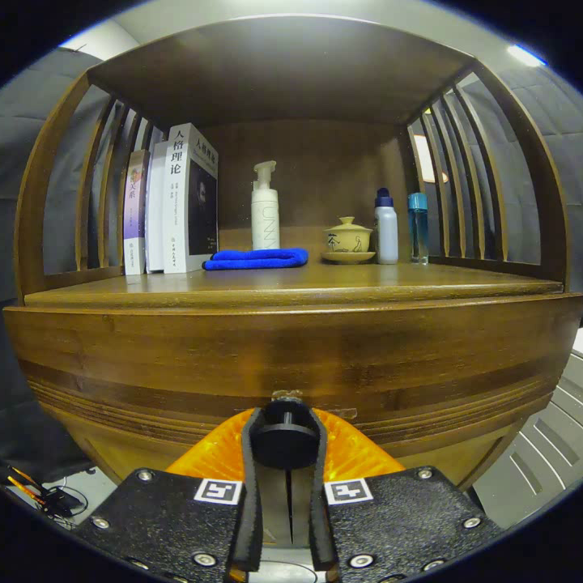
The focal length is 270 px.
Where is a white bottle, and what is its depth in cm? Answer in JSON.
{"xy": [264, 195], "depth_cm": 38.3}
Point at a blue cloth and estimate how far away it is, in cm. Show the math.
Location: (267, 257)
Edges: (205, 260), (307, 257)
Apparent size = sqrt((307 - 205)^2 + (260 - 257)^2) = 102 px
Real size: about 14.5 cm
Depth = focal length * real size / apparent size = 270 * 14.5 / 102 = 38.4 cm
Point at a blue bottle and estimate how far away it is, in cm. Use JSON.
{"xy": [419, 201], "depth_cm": 38.1}
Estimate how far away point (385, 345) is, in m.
0.162
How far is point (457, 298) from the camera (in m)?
0.165
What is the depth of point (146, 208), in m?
0.333
